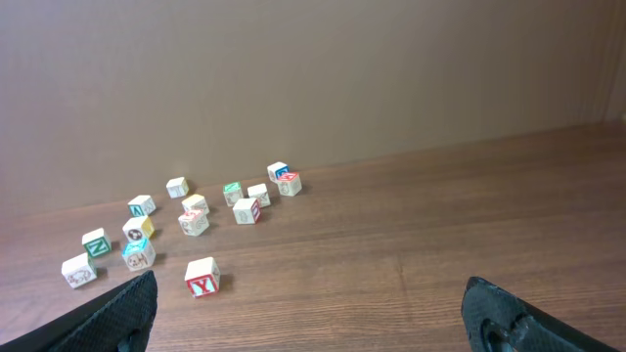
Is the cube located at [202, 275] on the gripper's right or left side?
Answer:
Left
Compute the distance along the gripper's forward axis from the finger tips to the cube located at [202, 275].
Answer:
About 20.9 centimeters
